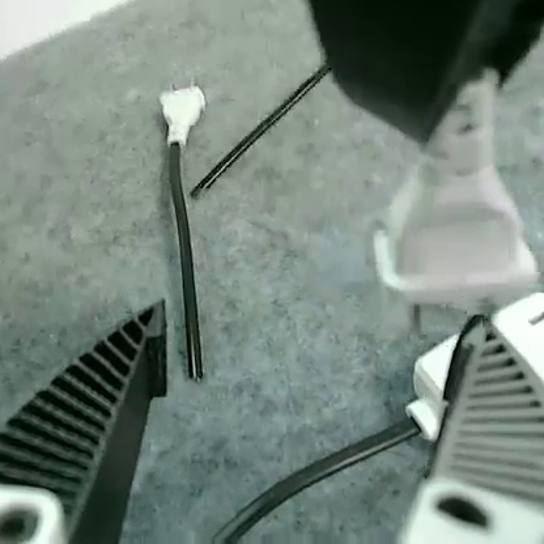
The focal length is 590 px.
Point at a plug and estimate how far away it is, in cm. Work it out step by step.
Pixel: (182, 105)
Edge pixels: (164, 119), (202, 112)
Apparent size = sqrt((202 - 164)^2 + (119 - 112)^2) = 39 px
Physical size: about 2.0 cm
Distance from the camera = focal length * physical size / apparent size = 590 * 2.0 / 39 = 30.3 cm
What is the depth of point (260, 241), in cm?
25.2
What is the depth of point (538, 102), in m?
0.261
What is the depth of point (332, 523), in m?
0.175
